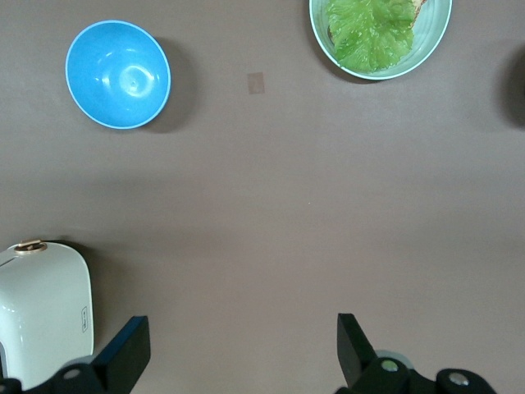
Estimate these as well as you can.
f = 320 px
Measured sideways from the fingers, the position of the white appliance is 272 millimeters left.
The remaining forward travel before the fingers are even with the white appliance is 233 millimeters.
